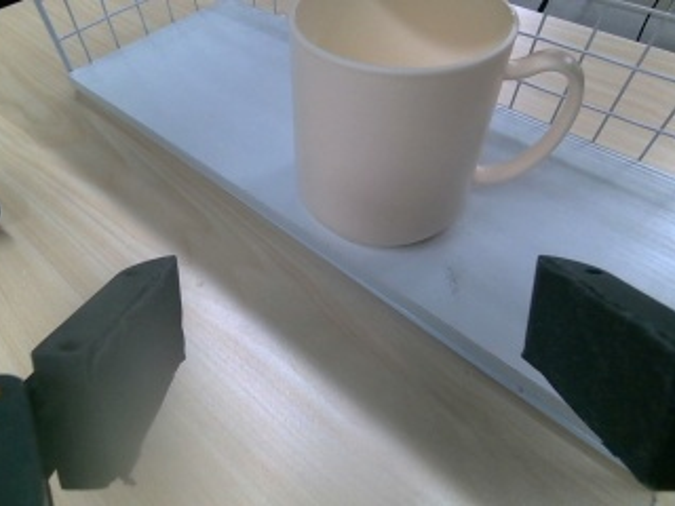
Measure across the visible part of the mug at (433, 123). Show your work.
Actual size ≈ 10.9 cm
Endpoints: (294, 123), (570, 123)
Size in the image = 570 − 294 = 276 px
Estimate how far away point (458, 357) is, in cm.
19.6
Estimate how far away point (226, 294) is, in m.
0.220
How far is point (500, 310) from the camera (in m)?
0.192
